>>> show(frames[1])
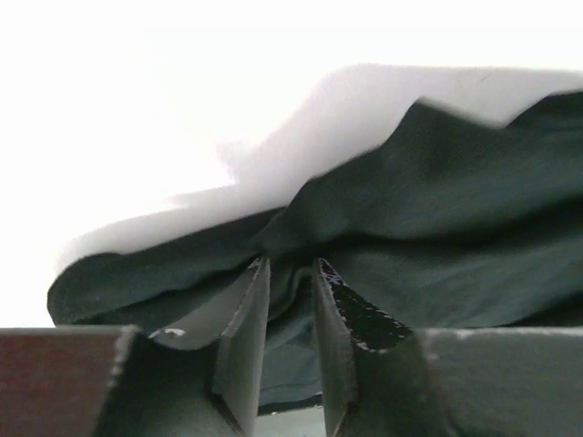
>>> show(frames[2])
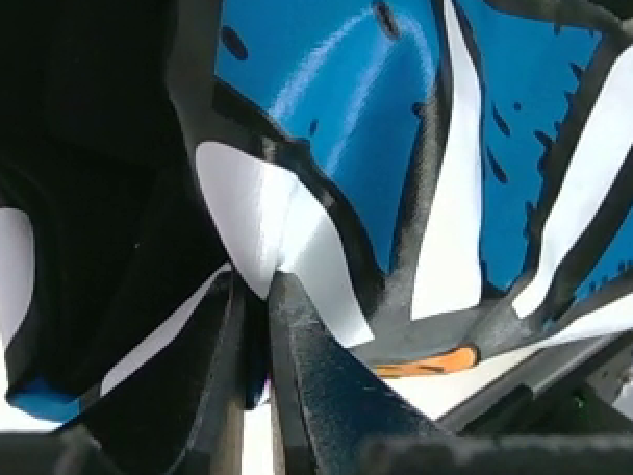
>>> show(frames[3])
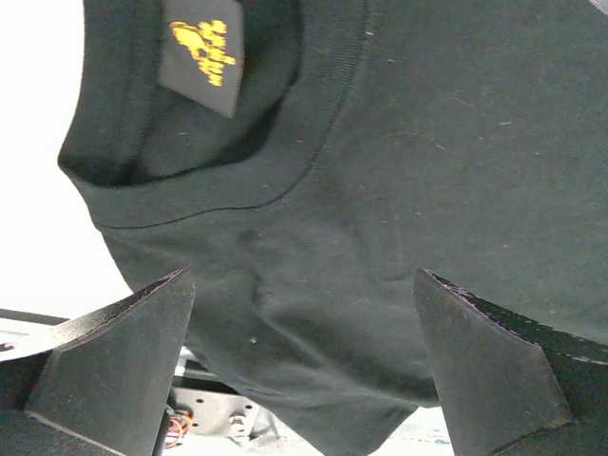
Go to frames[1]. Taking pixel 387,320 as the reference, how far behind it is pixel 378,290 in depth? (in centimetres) Pixel 378,290 is farther by 9.0 centimetres.
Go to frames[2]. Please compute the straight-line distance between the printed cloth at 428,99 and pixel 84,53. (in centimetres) Best guess: 6.4 centimetres.
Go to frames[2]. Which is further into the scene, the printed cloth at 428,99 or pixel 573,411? Pixel 573,411 is further.
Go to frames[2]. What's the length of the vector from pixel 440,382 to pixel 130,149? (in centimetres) It's about 31.3 centimetres.
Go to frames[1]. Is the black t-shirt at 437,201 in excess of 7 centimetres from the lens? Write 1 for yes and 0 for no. 1
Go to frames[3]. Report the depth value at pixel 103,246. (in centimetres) I'd say 22.0 centimetres.
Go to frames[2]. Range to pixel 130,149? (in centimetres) Estimated at 15.0 centimetres.
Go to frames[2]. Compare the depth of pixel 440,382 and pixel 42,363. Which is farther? Pixel 440,382 is more distant.
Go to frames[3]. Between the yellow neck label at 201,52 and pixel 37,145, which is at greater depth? Pixel 37,145 is further away.
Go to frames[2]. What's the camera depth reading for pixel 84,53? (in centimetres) Looks like 14.7 centimetres.
